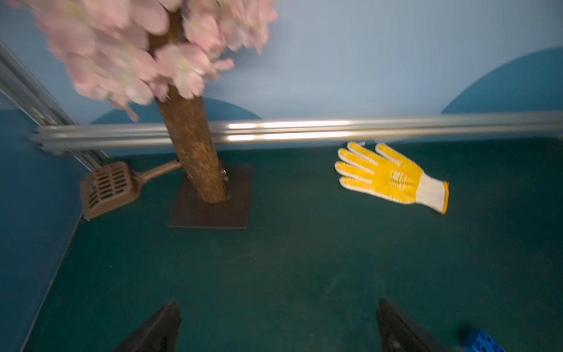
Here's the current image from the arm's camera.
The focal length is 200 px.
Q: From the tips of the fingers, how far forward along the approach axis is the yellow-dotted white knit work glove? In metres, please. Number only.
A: 0.301
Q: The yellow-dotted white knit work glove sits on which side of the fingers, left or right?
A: right
